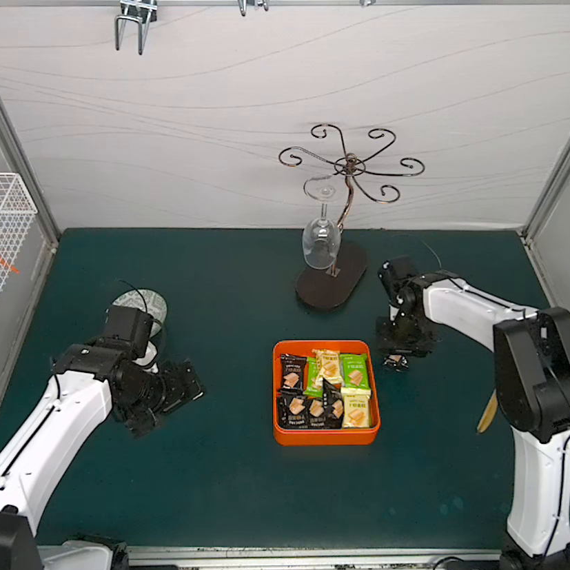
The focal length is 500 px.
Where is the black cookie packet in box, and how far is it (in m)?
(293, 408), 0.907 m
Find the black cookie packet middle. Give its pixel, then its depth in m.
(332, 393), 0.921 m
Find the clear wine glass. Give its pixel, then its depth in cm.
(319, 242), 94.7 cm
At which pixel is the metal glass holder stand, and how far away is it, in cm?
(353, 259), 111.2 cm
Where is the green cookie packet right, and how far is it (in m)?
(353, 367), 0.967 m
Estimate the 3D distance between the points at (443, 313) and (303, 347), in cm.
33.2
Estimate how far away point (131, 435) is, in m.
0.770
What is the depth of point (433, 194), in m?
1.203
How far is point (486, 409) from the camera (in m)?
0.941
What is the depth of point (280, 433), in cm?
86.5
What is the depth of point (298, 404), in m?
0.914
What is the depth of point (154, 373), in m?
0.759
